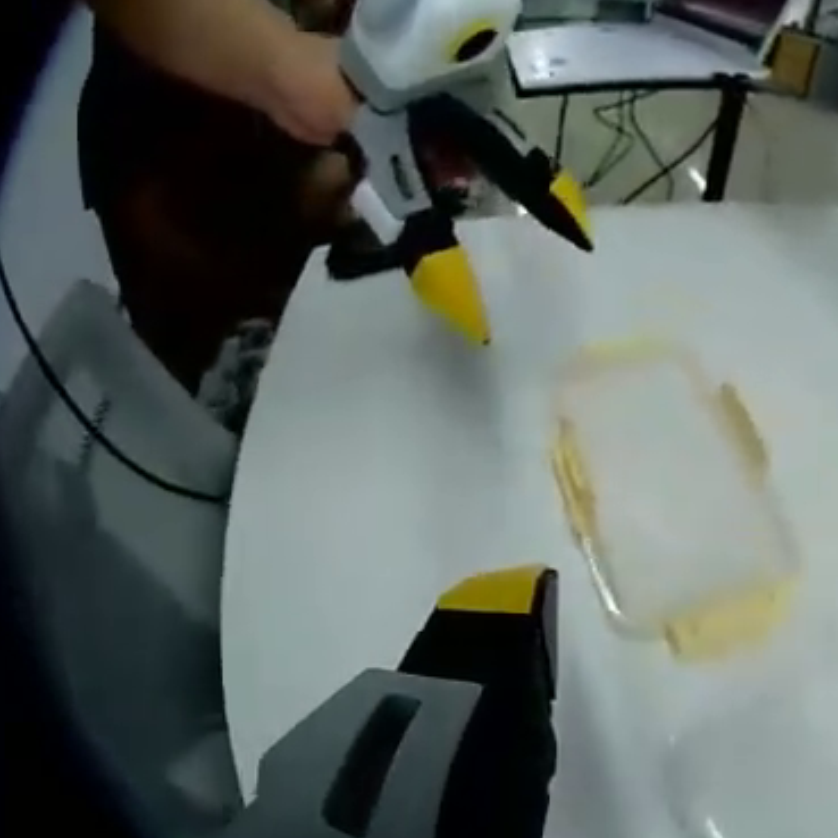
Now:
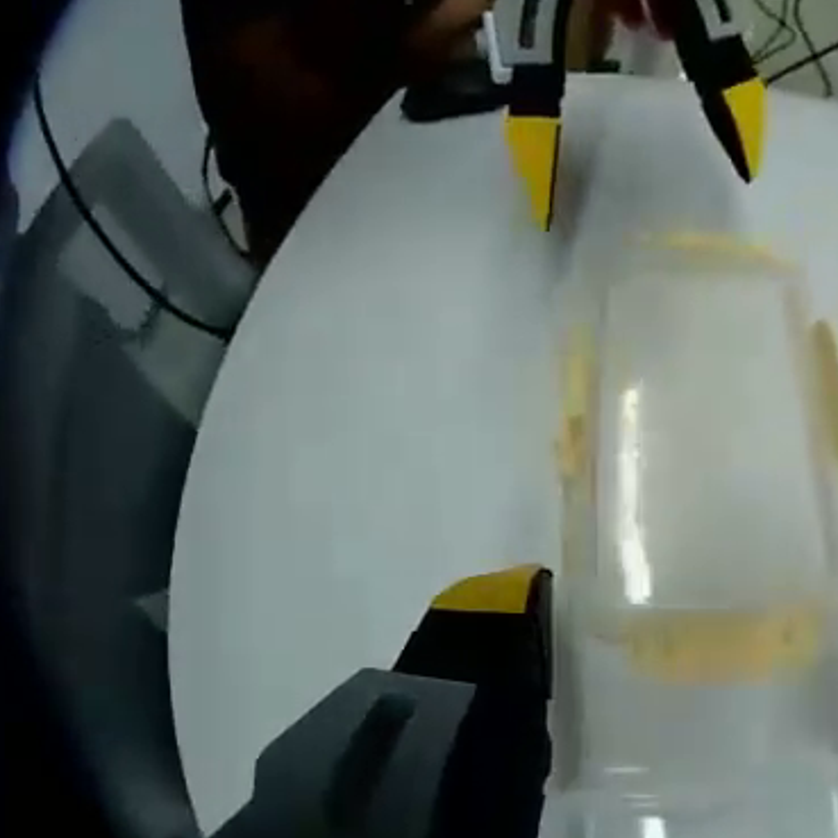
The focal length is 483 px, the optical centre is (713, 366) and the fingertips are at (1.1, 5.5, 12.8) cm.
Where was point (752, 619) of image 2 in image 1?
[745, 590]
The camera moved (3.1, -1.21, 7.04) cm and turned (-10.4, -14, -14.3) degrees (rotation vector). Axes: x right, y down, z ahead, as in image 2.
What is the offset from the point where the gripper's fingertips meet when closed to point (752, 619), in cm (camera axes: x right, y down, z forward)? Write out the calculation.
Same point in image 1: (745, 590)
Lens distortion: large, but it has little effect on this depth
Corrected for the turn = (745, 590) rotated by (10.4, 14, 14.3) degrees = (816, 512)
Shift in y = 512 − 619 = -107 px
Pixels from centre = 512 − 366 = 146 px
Depth = (focal length × move down − pixels from centre × move ahead) / shift = (483 × (-1.21) − 146 × 7.04) / (-107) = (-584.43 − 1027.84) / (-107) = -1612.27 / (-107) = 15.1 cm
Right of the camera ≈ 1.3 cm
Down from the camera ≈ 8.8 cm
Offset = (right, down, depth) − fingertips = (1.3, 8.8, 15.1) − (1.1, 5.5, 12.8) = (0.2, 3.3, 2.3) cm
Would closing now pinch that exact spot? no
